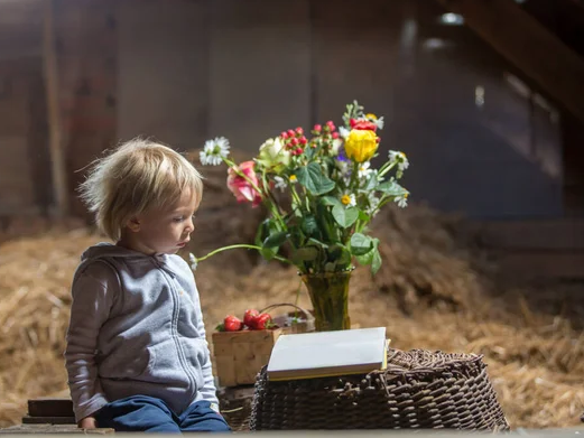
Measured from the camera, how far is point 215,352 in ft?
6.65

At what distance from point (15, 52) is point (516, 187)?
2.63m

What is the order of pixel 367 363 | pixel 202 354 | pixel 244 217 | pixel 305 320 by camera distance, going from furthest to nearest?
pixel 244 217, pixel 305 320, pixel 202 354, pixel 367 363

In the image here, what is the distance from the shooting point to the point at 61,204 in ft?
14.1

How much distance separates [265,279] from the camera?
3451mm

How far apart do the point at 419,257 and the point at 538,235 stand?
2.61ft

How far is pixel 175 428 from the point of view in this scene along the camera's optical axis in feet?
5.22

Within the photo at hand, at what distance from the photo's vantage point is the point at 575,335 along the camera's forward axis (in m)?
3.20

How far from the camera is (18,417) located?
2.73 m

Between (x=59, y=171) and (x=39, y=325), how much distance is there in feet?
4.46

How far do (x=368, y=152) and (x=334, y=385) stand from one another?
65cm

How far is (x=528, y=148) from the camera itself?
4.33m

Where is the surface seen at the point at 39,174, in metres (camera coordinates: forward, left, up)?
(4.37, 1.29, 0.23)

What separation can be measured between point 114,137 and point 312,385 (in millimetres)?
2941

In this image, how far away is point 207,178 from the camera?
3.41m

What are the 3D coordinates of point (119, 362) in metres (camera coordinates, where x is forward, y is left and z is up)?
(1.67, 0.34, -0.28)

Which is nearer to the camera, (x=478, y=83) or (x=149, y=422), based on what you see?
(x=149, y=422)

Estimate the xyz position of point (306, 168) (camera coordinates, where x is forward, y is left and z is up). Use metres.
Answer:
(1.96, -0.03, 0.12)

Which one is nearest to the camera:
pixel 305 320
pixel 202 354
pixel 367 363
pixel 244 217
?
pixel 367 363

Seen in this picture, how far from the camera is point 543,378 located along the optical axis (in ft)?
9.20

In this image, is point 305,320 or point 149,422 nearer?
point 149,422

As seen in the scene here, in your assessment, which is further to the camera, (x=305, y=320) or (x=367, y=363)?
(x=305, y=320)

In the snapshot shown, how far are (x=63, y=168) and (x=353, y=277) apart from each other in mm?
1748
